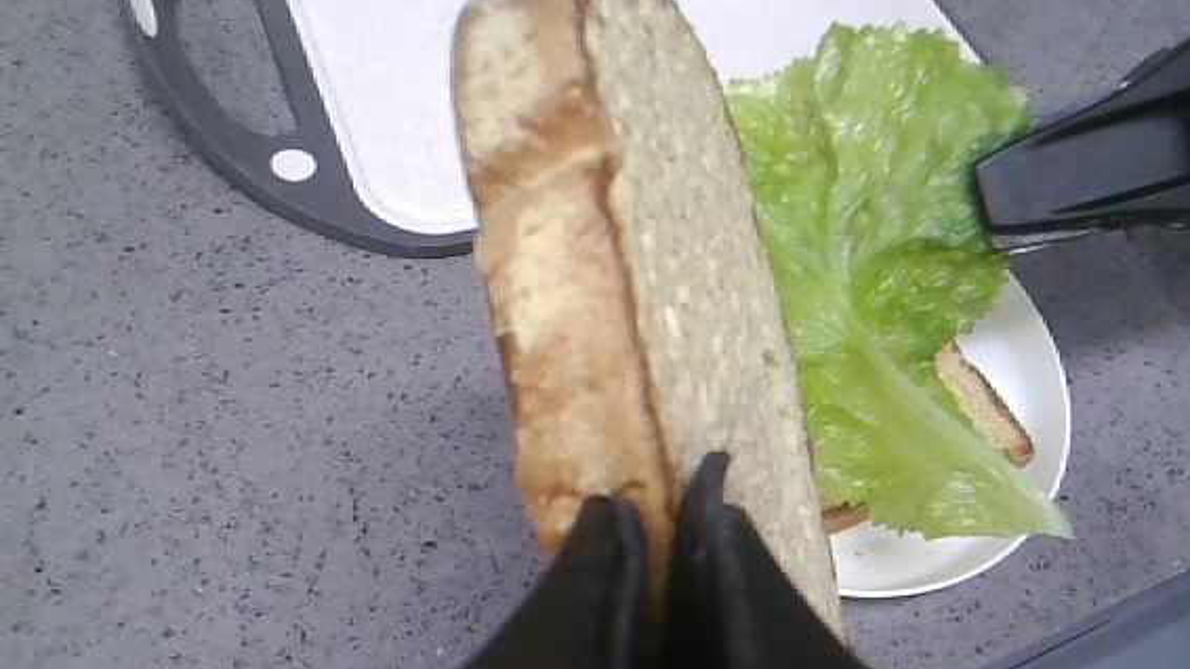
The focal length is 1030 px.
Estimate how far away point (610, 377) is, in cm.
12.0
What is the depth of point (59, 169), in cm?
36.5
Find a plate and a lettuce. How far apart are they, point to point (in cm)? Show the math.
Plate: at (879, 564), depth ≈ 33.9 cm
Lettuce: at (867, 135), depth ≈ 33.2 cm
Offset across the image ≈ 14.0 cm
Depth offset = 33.9 − 33.2 = 0.7 cm
Distance = √(offset across the image² + depth offset²) = √(14.0² + 0.7²) = 14.0 cm
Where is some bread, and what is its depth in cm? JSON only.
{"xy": [638, 318], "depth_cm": 12.1}
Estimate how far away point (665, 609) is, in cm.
11.7
